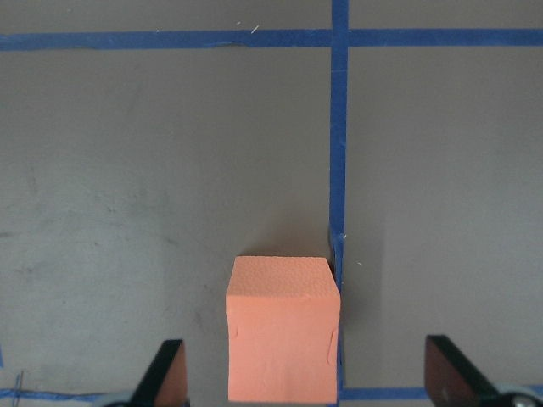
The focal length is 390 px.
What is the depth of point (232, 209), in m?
0.249
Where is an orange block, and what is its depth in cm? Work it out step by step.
Location: (282, 298)
Opposite edges: (228, 328), (337, 331)
Span in pixels = √((337 - 228)² + (331 - 328)²) = 109 px
Actual span ≈ 5.6 cm
Distance from the camera = focal length × actual span / span in pixels = 390 × 5.6 / 109 = 20.0 cm
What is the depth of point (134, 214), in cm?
25.0
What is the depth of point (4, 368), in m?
0.273
